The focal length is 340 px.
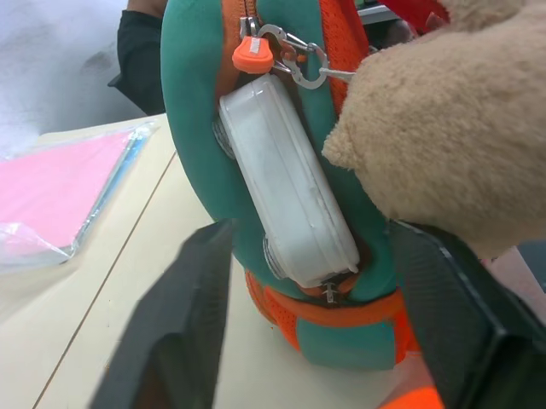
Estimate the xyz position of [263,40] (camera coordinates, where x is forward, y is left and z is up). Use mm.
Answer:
(107, 3, 53)

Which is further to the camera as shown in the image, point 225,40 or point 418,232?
point 225,40

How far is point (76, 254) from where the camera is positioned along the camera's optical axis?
410 mm

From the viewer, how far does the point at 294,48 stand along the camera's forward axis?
4.23 inches

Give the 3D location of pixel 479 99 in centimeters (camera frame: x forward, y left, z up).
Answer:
(7.0, -4.3, 2.2)

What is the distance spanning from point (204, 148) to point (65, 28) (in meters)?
0.93

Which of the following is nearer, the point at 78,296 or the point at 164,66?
the point at 164,66

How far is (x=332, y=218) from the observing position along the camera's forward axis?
4.36 inches

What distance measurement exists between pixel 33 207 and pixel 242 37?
0.50m

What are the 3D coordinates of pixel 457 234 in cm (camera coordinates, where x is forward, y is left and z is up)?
(8.2, -4.6, -0.7)

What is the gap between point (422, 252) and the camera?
0.252 ft

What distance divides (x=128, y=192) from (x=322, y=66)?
0.43 metres

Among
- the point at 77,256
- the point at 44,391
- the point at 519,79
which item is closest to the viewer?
the point at 519,79

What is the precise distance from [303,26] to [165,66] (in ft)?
0.17

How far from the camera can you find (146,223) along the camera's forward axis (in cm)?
41.2

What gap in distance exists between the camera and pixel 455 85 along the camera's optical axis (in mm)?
73

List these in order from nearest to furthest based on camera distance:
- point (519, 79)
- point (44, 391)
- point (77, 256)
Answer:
point (519, 79), point (44, 391), point (77, 256)

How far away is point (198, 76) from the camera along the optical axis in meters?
0.12

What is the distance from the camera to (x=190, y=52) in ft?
0.38

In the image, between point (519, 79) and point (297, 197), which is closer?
point (519, 79)

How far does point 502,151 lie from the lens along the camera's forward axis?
0.226 feet

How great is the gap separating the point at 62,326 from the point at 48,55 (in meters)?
0.72

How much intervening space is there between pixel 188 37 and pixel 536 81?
101mm
